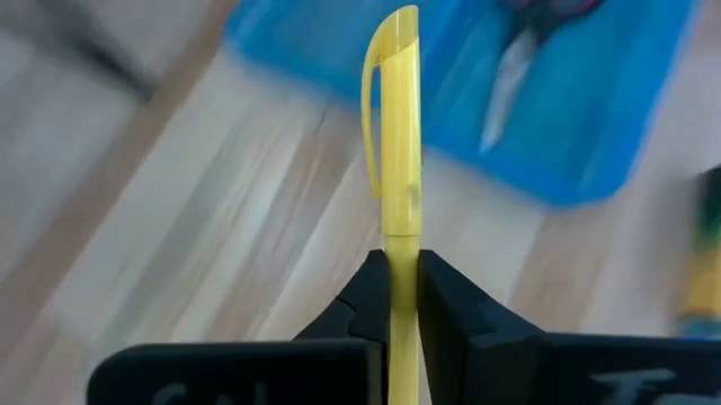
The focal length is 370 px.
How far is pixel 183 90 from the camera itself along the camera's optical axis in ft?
0.89

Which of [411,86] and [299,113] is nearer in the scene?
[411,86]

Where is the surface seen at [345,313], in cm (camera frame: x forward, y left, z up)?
(6.8, 0.3, -2.0)

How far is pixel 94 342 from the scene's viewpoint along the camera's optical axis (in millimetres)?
227

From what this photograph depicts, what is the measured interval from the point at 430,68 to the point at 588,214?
0.15 m

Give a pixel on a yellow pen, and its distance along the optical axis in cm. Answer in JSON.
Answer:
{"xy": [401, 169], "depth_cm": 9.8}

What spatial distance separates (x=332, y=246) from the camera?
0.24 metres

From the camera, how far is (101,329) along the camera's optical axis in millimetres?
229

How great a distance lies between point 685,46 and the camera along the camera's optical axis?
0.28 meters

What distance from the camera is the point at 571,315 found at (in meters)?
0.23

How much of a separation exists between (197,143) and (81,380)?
167mm

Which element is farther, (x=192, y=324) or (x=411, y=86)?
(x=192, y=324)

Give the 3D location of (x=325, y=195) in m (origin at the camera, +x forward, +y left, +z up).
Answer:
(0.252, 0.027, 0.008)

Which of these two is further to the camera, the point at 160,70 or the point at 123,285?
the point at 160,70

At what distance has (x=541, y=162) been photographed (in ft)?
0.84

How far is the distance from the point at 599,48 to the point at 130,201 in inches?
14.34

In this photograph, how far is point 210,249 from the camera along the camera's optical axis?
0.795 ft

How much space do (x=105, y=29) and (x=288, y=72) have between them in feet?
0.50
